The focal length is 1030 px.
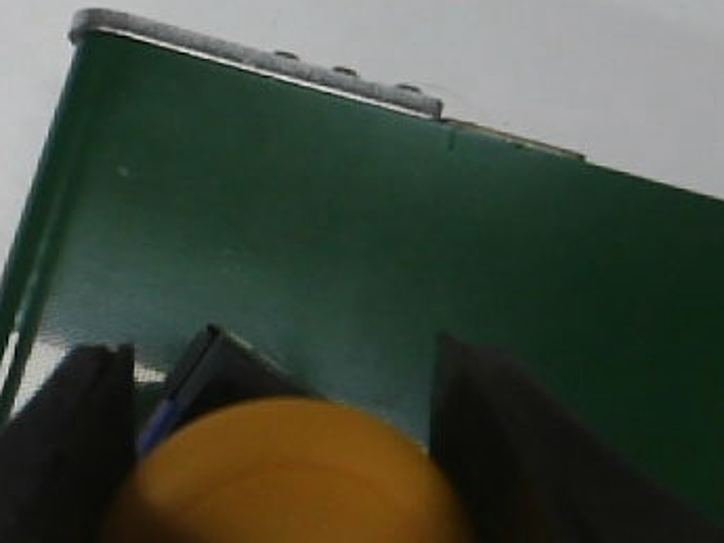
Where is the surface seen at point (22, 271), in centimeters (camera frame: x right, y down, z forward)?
(-6.7, 0.0, 20.0)

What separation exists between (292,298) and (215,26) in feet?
0.364

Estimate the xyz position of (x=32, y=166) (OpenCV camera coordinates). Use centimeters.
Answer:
(-8.8, -2.8, 27.0)

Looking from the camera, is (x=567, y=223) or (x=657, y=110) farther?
(x=657, y=110)

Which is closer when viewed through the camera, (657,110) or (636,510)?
(636,510)

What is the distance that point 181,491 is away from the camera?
0.107 metres

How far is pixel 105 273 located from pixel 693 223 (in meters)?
0.123

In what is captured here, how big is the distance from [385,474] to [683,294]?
0.131 m

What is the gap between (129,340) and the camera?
20.0 cm

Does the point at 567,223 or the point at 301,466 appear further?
the point at 567,223

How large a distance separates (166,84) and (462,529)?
0.127 meters

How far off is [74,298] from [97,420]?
0.096 metres

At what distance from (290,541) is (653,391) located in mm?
131

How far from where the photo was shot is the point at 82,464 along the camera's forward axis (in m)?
0.102

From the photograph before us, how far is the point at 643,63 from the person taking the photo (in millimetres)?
309

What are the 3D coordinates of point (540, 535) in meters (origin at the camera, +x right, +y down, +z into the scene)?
(0.015, 0.022, 0.092)

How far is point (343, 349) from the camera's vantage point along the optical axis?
208 mm

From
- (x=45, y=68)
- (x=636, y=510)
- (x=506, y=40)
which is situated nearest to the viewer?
(x=636, y=510)

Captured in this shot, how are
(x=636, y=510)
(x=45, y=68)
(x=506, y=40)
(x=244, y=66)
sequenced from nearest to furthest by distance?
(x=636, y=510) → (x=244, y=66) → (x=45, y=68) → (x=506, y=40)

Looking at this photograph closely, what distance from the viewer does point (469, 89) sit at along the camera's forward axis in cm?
29.7

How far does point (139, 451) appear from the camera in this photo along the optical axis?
0.471 feet

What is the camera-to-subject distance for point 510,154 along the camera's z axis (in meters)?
0.220

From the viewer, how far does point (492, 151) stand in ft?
0.720
